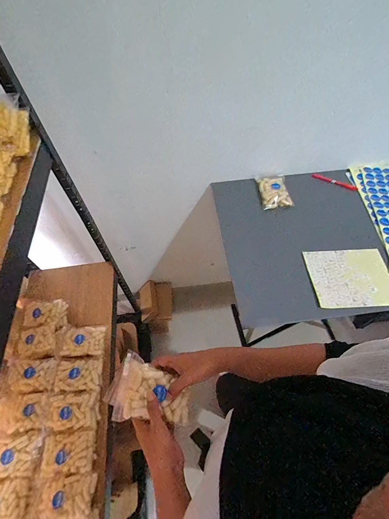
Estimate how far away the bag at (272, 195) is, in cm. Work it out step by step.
Edges: (266, 177), (275, 209)
Real span ≈ 10.7 cm
Apparent span = √((275 - 266)² + (209 - 177)²) = 33 px
Focal length ≈ 260 px
Distance = focal length × real span / apparent span = 260 × 10.7 / 33 = 84.3 cm
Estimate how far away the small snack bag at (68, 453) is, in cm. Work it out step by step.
Edges: (42, 454), (94, 454)
Real span ≈ 12.1 cm
Apparent span = 94 - 42 = 52 px
Distance = focal length × real span / apparent span = 260 × 12.1 / 52 = 60.5 cm
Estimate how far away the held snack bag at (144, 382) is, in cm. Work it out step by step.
Edges: (104, 397), (189, 397)
Real span ≈ 15.4 cm
Apparent span = 189 - 104 = 85 px
Distance = focal length × real span / apparent span = 260 × 15.4 / 85 = 47.1 cm
